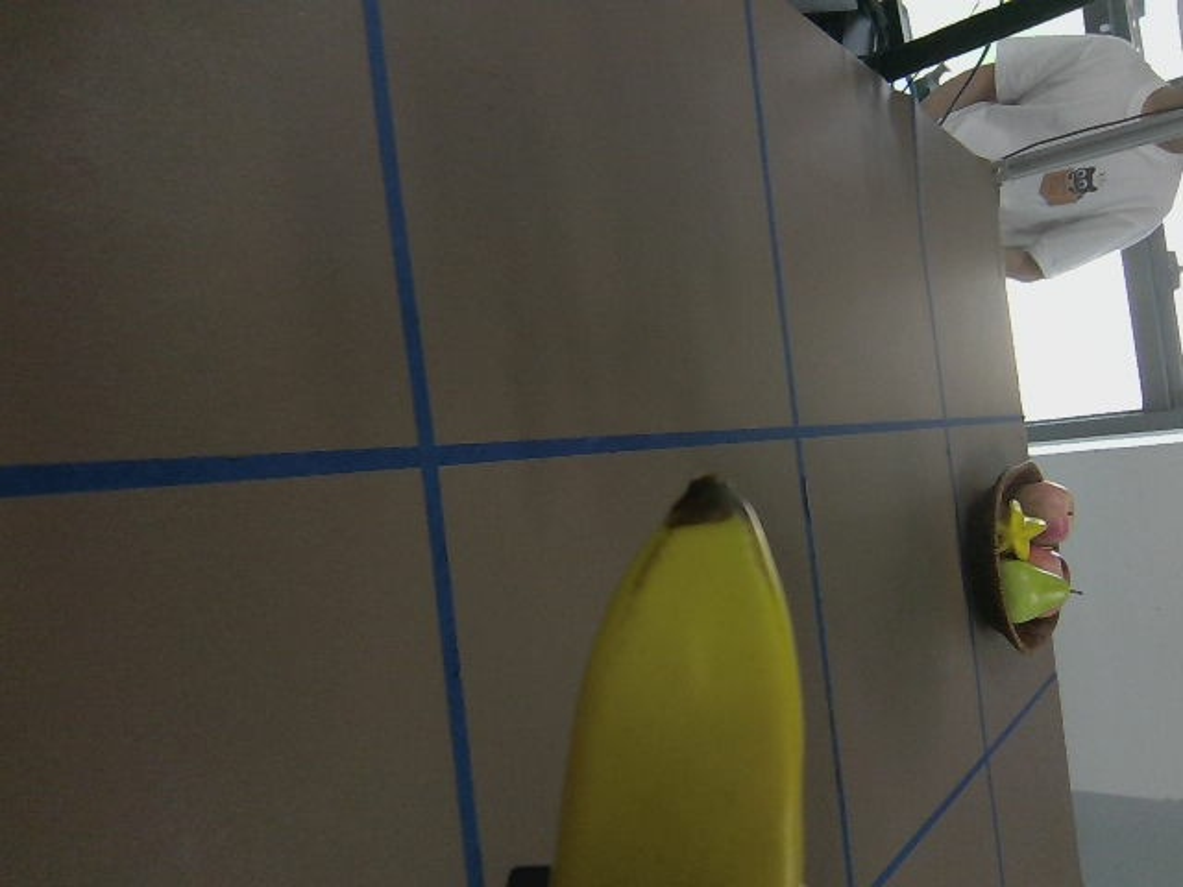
How wide is the green mango at (x=1032, y=592) from the gripper's point of view? In inches, please. Format: JSON -> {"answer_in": 3.3}
Ranking the green mango at (x=1032, y=592) and the banana at (x=688, y=740) by distance from the camera, which comes out farther? Format: JSON -> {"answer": "green mango"}
